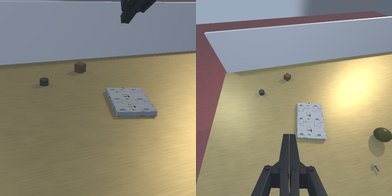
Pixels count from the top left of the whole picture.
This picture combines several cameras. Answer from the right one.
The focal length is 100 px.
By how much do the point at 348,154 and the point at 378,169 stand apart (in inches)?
4.06

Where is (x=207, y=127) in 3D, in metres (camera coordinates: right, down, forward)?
(-1.009, 0.342, 1.133)

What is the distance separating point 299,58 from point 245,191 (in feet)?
2.643

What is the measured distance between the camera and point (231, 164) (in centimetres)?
36.7

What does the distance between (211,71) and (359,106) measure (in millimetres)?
2275

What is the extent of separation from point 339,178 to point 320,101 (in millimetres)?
328

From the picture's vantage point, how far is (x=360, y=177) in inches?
14.52

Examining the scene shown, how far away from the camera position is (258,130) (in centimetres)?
45.2

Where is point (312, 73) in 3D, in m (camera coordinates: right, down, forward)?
(0.122, -0.172, 0.716)

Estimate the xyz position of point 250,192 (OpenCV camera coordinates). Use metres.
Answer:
(-0.142, 0.306, 0.324)

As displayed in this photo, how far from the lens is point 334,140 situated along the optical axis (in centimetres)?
44.0

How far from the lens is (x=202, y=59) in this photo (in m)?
2.003

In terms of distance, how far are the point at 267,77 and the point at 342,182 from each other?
627 mm

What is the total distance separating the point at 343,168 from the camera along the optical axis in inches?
15.07

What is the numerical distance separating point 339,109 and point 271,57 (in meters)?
0.567

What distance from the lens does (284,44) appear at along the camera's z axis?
692mm

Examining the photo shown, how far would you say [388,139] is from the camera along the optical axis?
41.2 cm

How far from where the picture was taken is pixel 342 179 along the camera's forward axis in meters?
0.362
